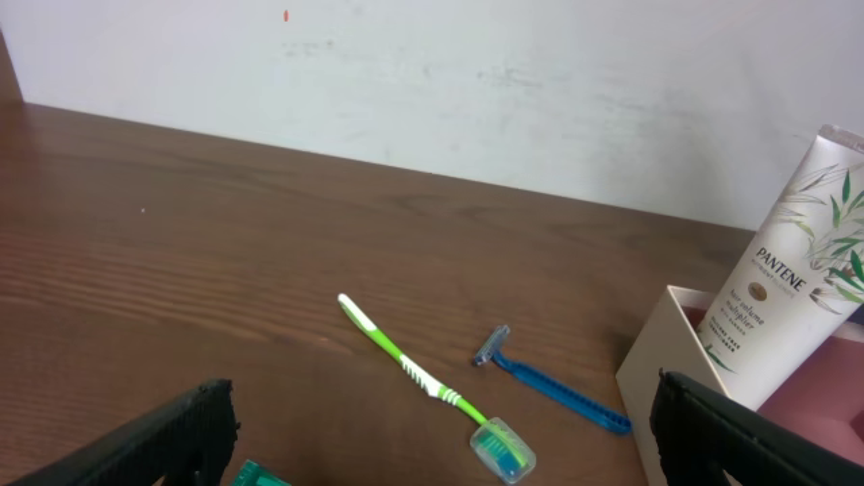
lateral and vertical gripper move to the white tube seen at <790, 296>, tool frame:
7 in right, 2 in down
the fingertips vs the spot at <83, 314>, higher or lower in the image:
lower
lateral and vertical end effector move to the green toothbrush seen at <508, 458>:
2 in right, 6 in down
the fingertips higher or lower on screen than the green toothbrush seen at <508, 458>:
higher
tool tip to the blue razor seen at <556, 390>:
10 in
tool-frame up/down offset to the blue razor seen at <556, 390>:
6 in down
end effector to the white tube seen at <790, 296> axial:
5 in
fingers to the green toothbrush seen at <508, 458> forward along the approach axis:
4 in
